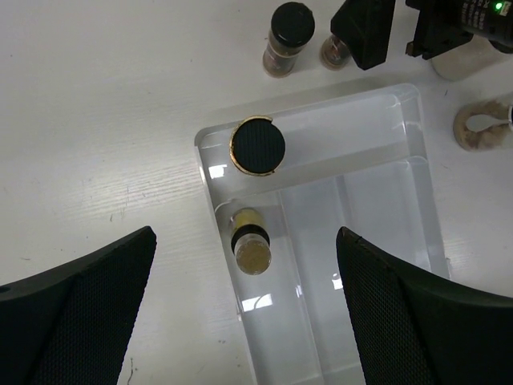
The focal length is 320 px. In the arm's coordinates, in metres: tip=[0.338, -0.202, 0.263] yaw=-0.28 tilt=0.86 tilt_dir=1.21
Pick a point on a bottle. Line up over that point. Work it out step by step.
Bottle: at (292, 23)
Going straight down, the gripper lands at: (233, 203)
Offset right in the image ~ 0.052 m
Offset up in the image ~ 0.171 m
Image right, in the arm's axes = (cos(yaw), sin(yaw)) = (cos(-0.28), sin(-0.28)) = (0.961, -0.276)
Image up, in the arm's axes = (-sin(yaw), cos(yaw)) = (0.276, 0.961)
Move = offset right * image right + offset up * image up = 0.052 * (0.961, -0.276) + 0.171 * (0.276, 0.961) = (0.097, 0.150) m
New position = tip + move = (0.338, -0.202) + (0.097, 0.150) = (0.435, -0.052) m
Length of the move = sqrt(0.097**2 + 0.150**2) = 0.179 m
Lined up to begin with (within 0.02 m)? 0.179 >= 0.02, so no
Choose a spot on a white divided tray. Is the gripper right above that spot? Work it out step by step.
White divided tray: at (353, 172)
Going straight down, the gripper lands at: (233, 203)
Offset right in the image ~ 0.154 m
Offset up in the image ~ 0.041 m
Image right, in the arm's axes = (cos(yaw), sin(yaw)) = (cos(-0.28), sin(-0.28)) = (0.961, -0.276)
Image up, in the arm's axes = (-sin(yaw), cos(yaw)) = (0.276, 0.961)
Move = offset right * image right + offset up * image up = 0.154 * (0.961, -0.276) + 0.041 * (0.276, 0.961) = (0.159, -0.003) m
New position = tip + move = (0.338, -0.202) + (0.159, -0.003) = (0.497, -0.205) m
Length of the move = sqrt(0.159**2 + (-0.003)**2) = 0.159 m
Lined up (within 0.02 m)? 0.159 >= 0.02, so no
